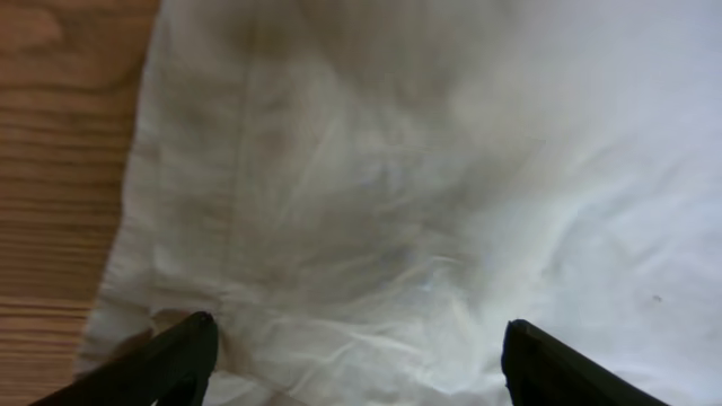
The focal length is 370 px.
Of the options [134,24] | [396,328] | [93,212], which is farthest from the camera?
[396,328]

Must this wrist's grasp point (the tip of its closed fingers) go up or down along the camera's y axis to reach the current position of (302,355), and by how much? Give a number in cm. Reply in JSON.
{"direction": "down", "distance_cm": 4.5}

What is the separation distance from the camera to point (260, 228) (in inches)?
6.35

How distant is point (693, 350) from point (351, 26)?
240 millimetres

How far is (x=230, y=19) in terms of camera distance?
0.426 feet

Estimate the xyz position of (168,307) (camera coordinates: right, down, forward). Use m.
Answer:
(-0.094, 0.050, 0.176)

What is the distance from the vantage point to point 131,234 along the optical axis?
6.32 inches

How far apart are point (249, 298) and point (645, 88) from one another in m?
0.191

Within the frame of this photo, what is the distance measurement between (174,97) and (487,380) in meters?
0.206

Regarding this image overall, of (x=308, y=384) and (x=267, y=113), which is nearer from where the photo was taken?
(x=267, y=113)

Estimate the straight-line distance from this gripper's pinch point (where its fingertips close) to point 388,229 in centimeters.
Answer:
7.3

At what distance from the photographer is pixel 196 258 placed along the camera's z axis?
166mm

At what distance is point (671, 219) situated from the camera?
0.540ft

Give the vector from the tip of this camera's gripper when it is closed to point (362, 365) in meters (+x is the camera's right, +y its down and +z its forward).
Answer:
(0.001, 0.052, 0.098)

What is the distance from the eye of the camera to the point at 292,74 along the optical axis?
13.7cm

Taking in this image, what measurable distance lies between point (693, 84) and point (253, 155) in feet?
0.578

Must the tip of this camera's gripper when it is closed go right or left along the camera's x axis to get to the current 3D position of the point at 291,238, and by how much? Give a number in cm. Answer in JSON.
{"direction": "left", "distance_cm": 3.1}

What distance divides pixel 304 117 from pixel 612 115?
12.3cm

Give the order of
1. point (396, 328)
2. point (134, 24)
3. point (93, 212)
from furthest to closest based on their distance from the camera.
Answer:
point (396, 328), point (93, 212), point (134, 24)

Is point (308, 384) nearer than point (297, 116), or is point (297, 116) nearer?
point (297, 116)

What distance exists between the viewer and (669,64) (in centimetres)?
13.9

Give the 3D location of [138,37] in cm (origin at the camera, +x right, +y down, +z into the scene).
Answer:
(-8.1, -6.0, 13.1)

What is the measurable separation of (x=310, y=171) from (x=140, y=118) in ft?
0.227

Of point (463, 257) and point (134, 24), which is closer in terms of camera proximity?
point (134, 24)

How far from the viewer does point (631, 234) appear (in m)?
0.167

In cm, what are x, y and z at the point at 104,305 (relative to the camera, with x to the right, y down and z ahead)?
(-12.4, 4.9, 17.5)

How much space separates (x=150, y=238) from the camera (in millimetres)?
162
